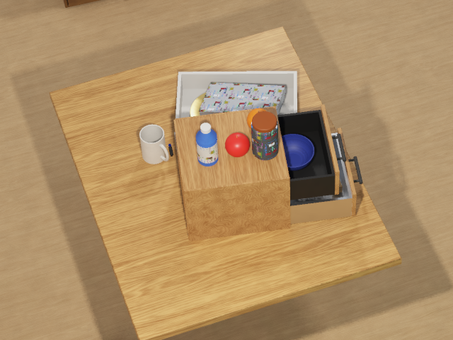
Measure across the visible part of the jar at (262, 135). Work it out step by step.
Actual size ≈ 7.5 cm
Edges: (251, 136), (277, 135)
Size in the image = √((277 - 251)² + (136 - 135)²) = 26 px
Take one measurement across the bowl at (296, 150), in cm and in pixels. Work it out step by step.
Actual size ≈ 9.1 cm
Edges: (285, 153), (314, 148)
Size in the image = √((314 - 285)² + (153 - 148)²) = 29 px
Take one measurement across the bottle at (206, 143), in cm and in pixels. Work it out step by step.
Actual size ≈ 5.7 cm
Edges: (197, 145), (216, 143)
Size in the image = √((216 - 197)² + (145 - 143)²) = 19 px
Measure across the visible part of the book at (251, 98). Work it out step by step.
Actual size ≈ 25.2 cm
Edges: (204, 98), (284, 98)
Size in the image = 284 - 204 = 80 px
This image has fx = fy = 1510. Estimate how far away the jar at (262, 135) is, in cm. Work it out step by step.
Distance from the camera = focal length · actual size / size in the image = 1510 · 7.5 / 26 = 435.6 cm
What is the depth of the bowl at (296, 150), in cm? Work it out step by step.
Distance from the camera = focal length · actual size / size in the image = 1510 · 9.1 / 29 = 473.8 cm
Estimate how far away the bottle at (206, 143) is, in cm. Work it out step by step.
Distance from the camera = focal length · actual size / size in the image = 1510 · 5.7 / 19 = 453.0 cm
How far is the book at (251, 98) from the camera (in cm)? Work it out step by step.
Distance from the camera = focal length · actual size / size in the image = 1510 · 25.2 / 80 = 475.6 cm
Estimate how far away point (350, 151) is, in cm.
569.2
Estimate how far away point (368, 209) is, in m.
4.577
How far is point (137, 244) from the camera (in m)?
4.532
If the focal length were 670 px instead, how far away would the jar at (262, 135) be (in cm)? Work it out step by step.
Distance from the camera = focal length · actual size / size in the image = 670 · 7.5 / 26 = 193.3 cm
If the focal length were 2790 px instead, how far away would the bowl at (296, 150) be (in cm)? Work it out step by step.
Distance from the camera = focal length · actual size / size in the image = 2790 · 9.1 / 29 = 875.5 cm
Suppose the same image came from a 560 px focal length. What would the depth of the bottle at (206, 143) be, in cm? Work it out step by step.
Distance from the camera = focal length · actual size / size in the image = 560 · 5.7 / 19 = 168.0 cm
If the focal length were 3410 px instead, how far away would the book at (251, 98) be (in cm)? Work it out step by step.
Distance from the camera = focal length · actual size / size in the image = 3410 · 25.2 / 80 = 1074.2 cm
